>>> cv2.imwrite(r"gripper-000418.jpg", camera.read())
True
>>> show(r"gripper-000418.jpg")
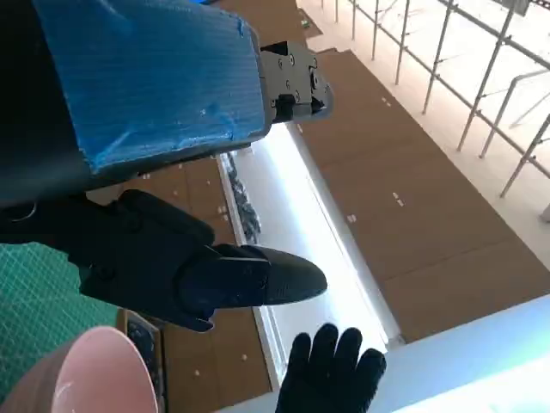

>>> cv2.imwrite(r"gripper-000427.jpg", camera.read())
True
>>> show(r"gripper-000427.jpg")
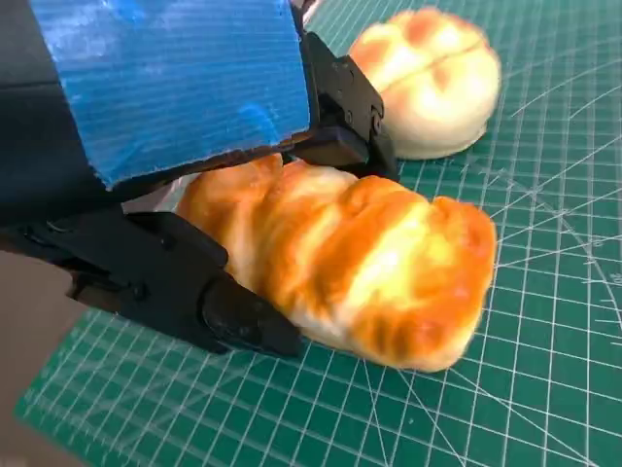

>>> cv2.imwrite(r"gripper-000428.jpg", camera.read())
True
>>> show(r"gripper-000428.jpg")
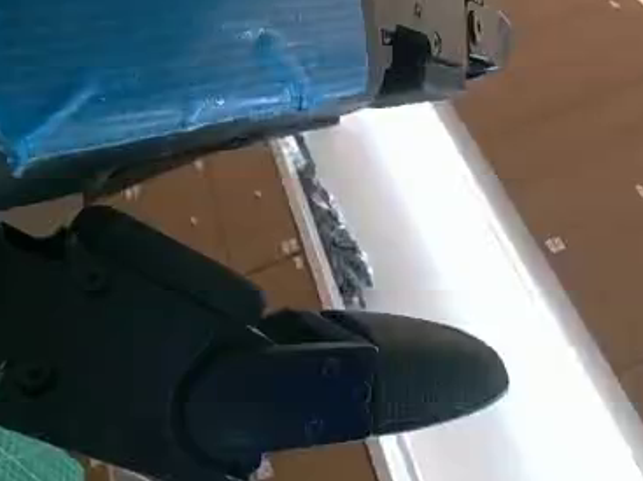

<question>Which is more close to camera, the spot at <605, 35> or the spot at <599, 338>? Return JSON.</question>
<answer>{"answer": "spot at <599, 338>"}</answer>
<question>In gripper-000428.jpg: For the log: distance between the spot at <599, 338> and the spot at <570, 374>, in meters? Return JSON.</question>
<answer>{"answer_m": 0.20}</answer>
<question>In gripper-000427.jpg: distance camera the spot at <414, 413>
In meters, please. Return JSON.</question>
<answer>{"answer_m": 0.12}</answer>
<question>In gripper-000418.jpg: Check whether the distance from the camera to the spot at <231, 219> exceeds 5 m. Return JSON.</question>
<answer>{"answer": false}</answer>
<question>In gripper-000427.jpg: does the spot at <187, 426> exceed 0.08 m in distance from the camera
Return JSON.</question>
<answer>{"answer": true}</answer>
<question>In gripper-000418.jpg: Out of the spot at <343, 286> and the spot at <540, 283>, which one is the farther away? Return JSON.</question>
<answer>{"answer": "spot at <343, 286>"}</answer>
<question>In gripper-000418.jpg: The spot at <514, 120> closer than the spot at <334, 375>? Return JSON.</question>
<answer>{"answer": false}</answer>
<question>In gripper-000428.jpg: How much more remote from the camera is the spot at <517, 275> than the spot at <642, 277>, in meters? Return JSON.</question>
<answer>{"answer_m": 0.32}</answer>
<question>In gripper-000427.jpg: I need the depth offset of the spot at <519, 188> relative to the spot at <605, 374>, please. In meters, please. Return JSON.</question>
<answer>{"answer_m": 0.05}</answer>
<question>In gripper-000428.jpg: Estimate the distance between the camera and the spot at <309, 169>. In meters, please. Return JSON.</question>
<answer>{"answer_m": 2.80}</answer>
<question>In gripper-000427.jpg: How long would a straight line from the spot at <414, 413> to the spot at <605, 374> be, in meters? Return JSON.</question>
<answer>{"answer_m": 0.06}</answer>
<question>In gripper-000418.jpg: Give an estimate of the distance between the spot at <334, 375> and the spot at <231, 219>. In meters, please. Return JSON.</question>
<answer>{"answer_m": 1.91}</answer>
